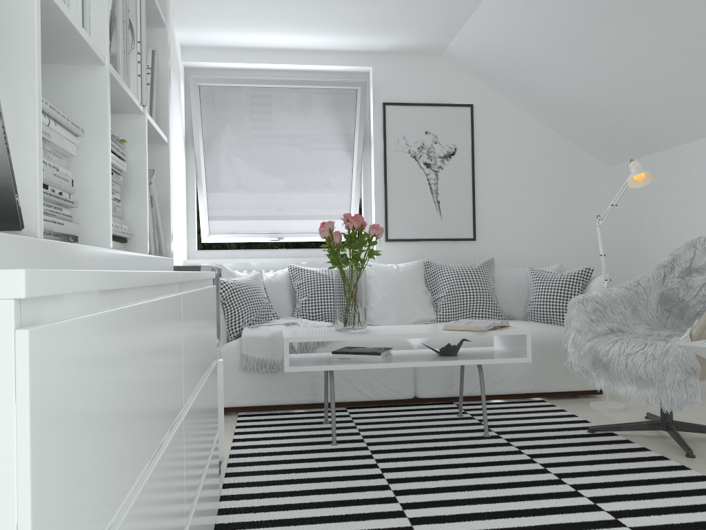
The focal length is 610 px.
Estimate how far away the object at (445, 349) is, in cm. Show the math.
Edge pixels: (424, 345), (470, 340)
Actual size ≈ 23.6 cm
Apparent size = √((470 − 424)² + (345 − 340)²) = 46 px
Depth = focal length × actual size / apparent size = 610 × 23.6 / 46 = 313.0 cm
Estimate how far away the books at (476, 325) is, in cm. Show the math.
Edge pixels: (443, 325), (510, 325)
Actual size ≈ 34.1 cm
Apparent size = 510 − 443 = 67 px
Depth = focal length × actual size / apparent size = 610 × 34.1 / 67 = 310.5 cm
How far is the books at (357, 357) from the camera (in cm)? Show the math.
Edge pixels: (331, 357), (390, 356)
Actual size ≈ 29.6 cm
Apparent size = √((390 − 331)² + (357 − 356)²) = 59 px
Depth = focal length × actual size / apparent size = 610 × 29.6 / 59 = 306.0 cm
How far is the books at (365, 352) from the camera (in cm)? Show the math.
Edge pixels: (332, 351), (390, 352)
Actual size ≈ 29.8 cm
Apparent size = √((390 − 332)² + (352 − 351)²) = 58 px
Depth = focal length × actual size / apparent size = 610 × 29.8 / 58 = 313.4 cm
